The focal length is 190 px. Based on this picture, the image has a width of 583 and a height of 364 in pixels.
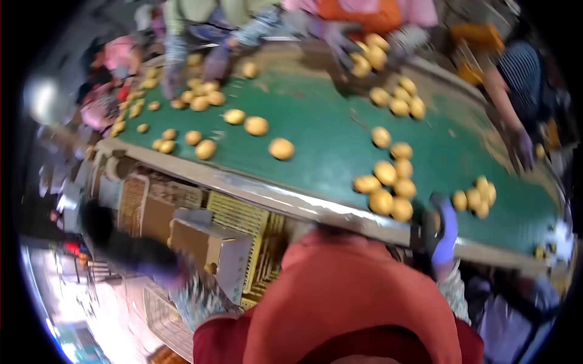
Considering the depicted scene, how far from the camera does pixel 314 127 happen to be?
1.559 feet

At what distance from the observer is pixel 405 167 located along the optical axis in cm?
38.9

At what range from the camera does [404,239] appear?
36.5 centimetres

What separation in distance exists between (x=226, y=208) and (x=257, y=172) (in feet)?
1.623

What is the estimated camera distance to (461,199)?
364 mm

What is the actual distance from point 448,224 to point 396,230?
128mm

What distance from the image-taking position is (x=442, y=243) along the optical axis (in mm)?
261

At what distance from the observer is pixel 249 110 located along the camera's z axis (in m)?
0.512

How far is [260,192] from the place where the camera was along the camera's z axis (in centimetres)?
40.9

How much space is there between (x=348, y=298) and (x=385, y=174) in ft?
0.967

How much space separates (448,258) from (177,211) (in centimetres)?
107.7

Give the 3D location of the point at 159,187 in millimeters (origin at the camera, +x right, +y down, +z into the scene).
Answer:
(-716, -11, 746)

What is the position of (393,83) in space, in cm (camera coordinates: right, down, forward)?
(27.9, -32.2, 44.3)

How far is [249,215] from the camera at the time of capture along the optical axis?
86.6 centimetres

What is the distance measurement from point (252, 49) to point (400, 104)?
555mm

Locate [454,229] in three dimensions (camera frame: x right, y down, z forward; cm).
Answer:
(29.4, 7.4, 26.0)

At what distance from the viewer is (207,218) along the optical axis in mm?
862
